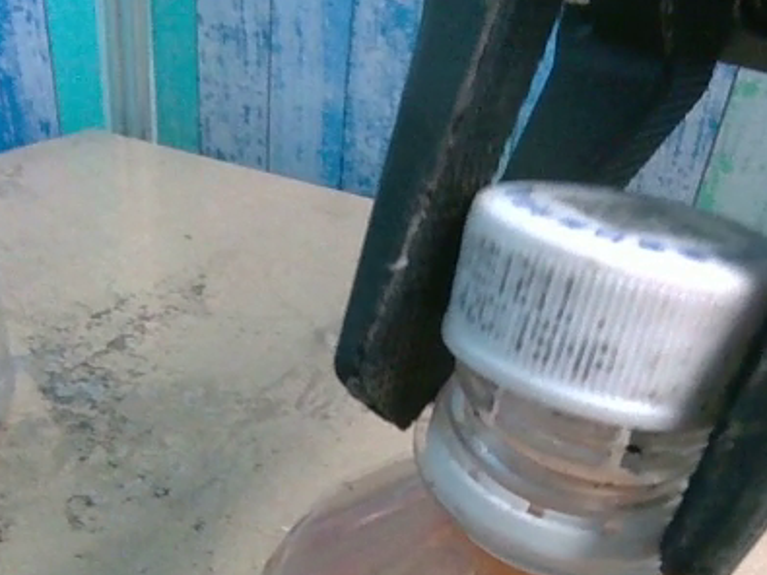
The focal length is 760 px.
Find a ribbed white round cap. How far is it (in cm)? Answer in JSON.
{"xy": [606, 304], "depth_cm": 5.4}
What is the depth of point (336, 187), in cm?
74.4
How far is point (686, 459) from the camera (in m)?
0.06
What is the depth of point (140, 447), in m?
0.34
